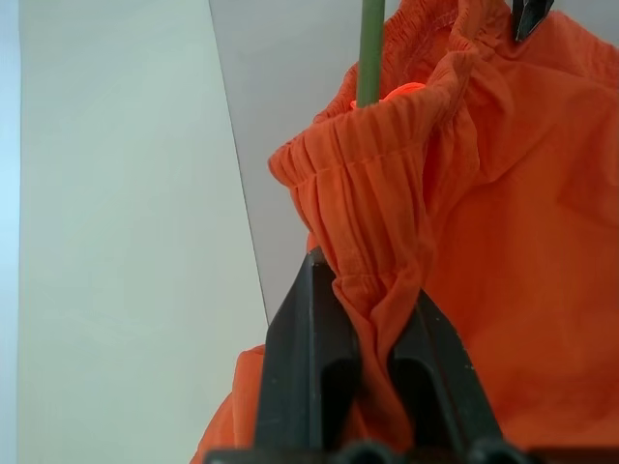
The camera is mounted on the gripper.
> Taking the spot at pixel (385, 247) as the closer one, how much farther is the spot at pixel (612, 106)?
1) 11 cm
2) 4 cm
3) 7 cm
1
> How far away does the spot at pixel (165, 368) sit from the point where this was shot?
1) 62 cm
2) 38 cm
2
> Need the closer of the spot at pixel (361, 398) and the spot at pixel (168, 280) to the camera.
1) the spot at pixel (168, 280)
2) the spot at pixel (361, 398)
2
> Need the closer of the spot at pixel (435, 350) and the spot at pixel (566, 27) to the camera.
1) the spot at pixel (435, 350)
2) the spot at pixel (566, 27)
1
> Next, the distance between the spot at pixel (165, 368) and the spot at pixel (435, 350).
1) 67 cm
2) 37 cm
3) 121 cm
2
